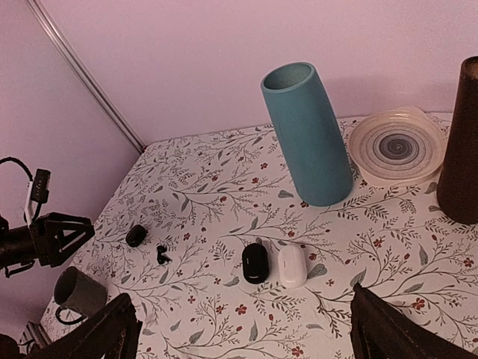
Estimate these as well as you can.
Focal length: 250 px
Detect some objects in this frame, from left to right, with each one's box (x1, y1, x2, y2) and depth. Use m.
1. dark gray mug: [54, 267, 108, 325]; 0.384 m
2. black computer mouse: [125, 224, 147, 248]; 0.522 m
3. small black figurine: [156, 245, 172, 266]; 0.466 m
4. black computer mouse: [242, 243, 270, 284]; 0.365 m
5. teal cylindrical vase: [261, 63, 353, 206]; 0.276 m
6. white computer mouse: [278, 244, 307, 288]; 0.334 m

